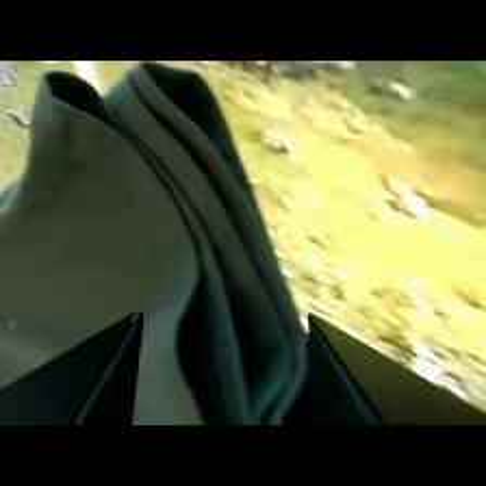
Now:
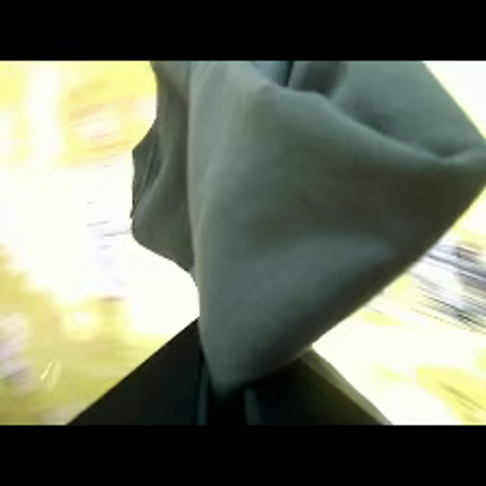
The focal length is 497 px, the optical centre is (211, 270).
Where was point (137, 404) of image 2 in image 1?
on the gripper
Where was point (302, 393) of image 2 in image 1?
on the gripper
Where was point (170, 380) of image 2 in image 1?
on the gripper
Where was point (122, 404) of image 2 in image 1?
on the gripper
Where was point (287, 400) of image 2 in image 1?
on the gripper
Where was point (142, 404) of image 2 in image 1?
on the gripper
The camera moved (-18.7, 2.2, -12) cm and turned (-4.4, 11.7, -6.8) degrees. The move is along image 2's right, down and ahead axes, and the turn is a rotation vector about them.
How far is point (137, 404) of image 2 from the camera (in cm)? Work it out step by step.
In image 1: it moves with the camera, so can't triangulate
Estimated depth: about 10.4 cm
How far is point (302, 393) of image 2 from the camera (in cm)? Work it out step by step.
In image 1: it moves with the camera, so can't triangulate
Estimated depth: about 10.9 cm
